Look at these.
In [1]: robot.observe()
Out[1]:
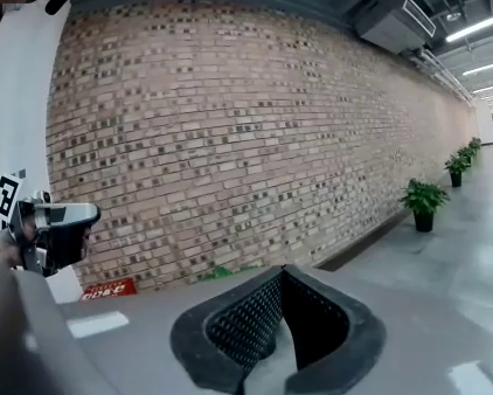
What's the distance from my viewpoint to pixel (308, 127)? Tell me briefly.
1.36 meters or so.

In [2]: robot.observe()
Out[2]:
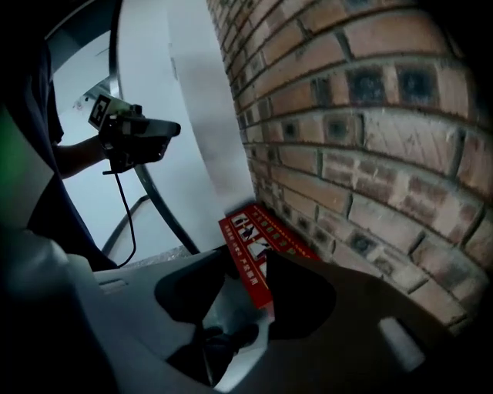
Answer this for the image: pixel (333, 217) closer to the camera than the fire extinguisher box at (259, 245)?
Yes

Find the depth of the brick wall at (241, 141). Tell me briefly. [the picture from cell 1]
About 1.22 meters.

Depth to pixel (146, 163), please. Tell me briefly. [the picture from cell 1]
Around 1.06 meters.

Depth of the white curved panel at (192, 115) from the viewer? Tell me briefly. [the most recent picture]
Its depth is about 0.36 meters.

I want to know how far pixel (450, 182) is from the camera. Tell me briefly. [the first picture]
2.15 meters.

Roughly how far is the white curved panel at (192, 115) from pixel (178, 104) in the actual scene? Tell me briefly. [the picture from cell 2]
About 0.24 meters apart.

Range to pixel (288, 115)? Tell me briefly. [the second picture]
That's 0.20 meters.

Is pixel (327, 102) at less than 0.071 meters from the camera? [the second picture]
No

